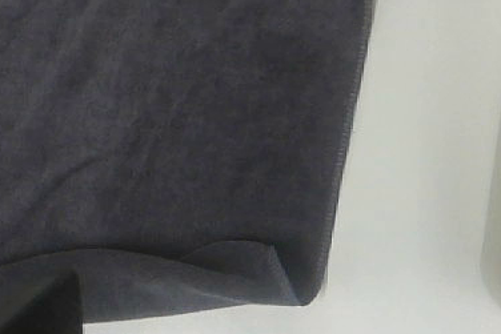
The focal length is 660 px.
[request] Say how far the tool tip is from the towel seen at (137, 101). Tell me briefly.
[reply] It's 38.1 centimetres.
